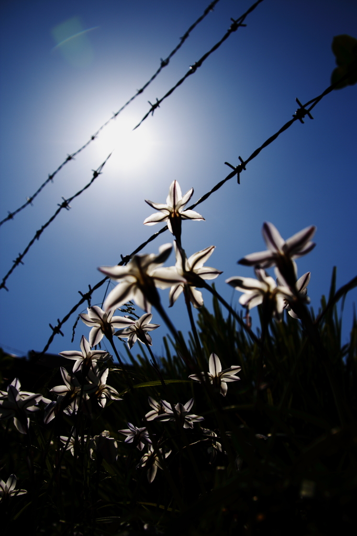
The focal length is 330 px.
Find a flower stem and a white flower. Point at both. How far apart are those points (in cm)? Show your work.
Flower stem: pixel (194, 328), depth ≈ 17.5 cm
White flower: pixel (141, 279), depth ≈ 15.0 cm
Offset in the image plane ≈ 3.7 cm
Depth offset = 17.5 − 15.0 = 2.5 cm
Straight-line distance = √(offset in the image plane² + depth offset²) = √(3.7² + 2.5²) = 4.5 cm
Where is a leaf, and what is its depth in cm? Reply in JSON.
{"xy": [156, 383], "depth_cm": 21.8}
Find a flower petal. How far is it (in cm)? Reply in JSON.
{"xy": [258, 259], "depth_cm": 13.5}
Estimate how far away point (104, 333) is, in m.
0.23
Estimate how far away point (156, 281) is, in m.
0.15
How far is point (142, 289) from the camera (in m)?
0.15
